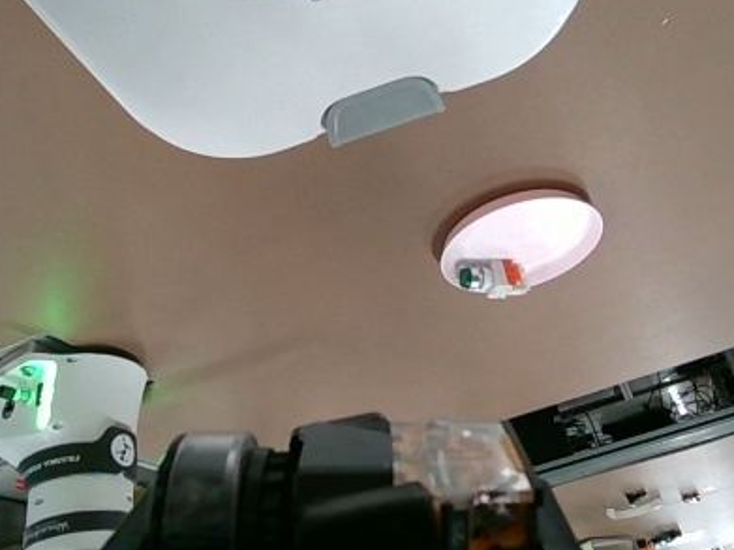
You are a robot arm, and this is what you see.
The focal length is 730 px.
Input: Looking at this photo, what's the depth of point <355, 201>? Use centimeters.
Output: 72.1cm
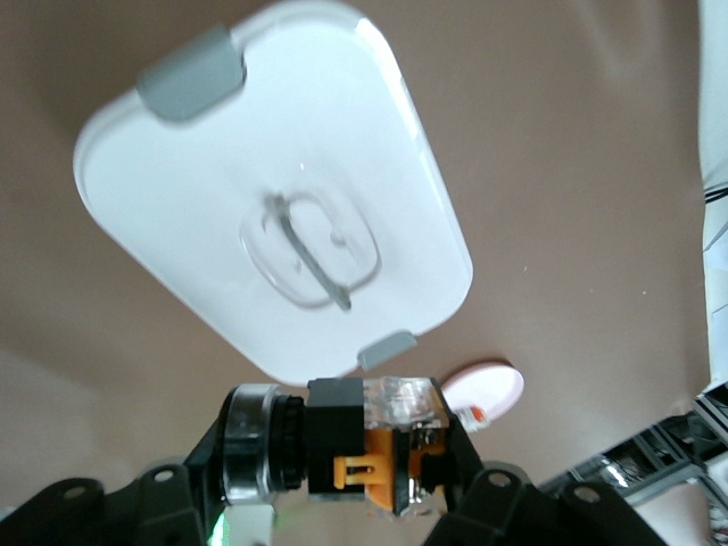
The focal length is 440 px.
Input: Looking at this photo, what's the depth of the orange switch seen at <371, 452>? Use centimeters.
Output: 12.4cm
